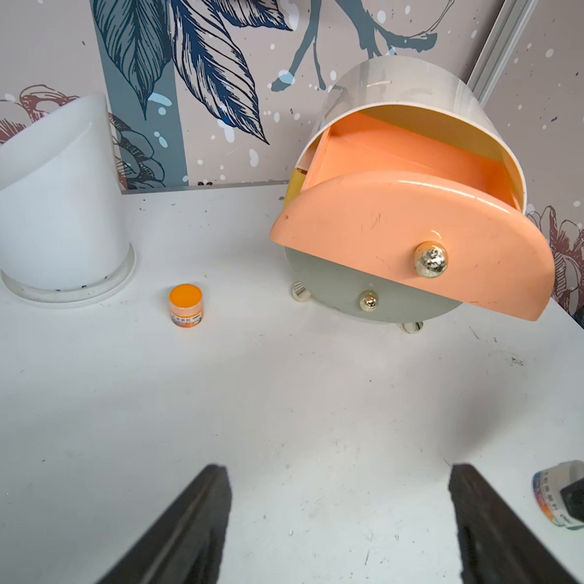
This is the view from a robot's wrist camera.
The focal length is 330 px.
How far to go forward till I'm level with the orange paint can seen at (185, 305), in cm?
24.0
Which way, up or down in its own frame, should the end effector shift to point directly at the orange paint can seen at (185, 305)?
down
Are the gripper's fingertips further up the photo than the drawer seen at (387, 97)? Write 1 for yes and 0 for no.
0
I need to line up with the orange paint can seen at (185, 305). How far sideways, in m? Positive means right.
-0.162
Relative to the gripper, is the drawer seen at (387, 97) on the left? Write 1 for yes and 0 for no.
0
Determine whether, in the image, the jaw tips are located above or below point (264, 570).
above
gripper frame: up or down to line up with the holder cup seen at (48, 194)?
up
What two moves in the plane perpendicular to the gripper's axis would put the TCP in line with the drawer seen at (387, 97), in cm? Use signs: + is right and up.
(3.7, 9.6)
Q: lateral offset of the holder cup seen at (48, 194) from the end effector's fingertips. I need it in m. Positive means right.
-0.228
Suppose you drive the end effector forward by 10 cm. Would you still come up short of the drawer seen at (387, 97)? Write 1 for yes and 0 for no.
1
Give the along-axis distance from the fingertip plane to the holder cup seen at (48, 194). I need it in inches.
7.9
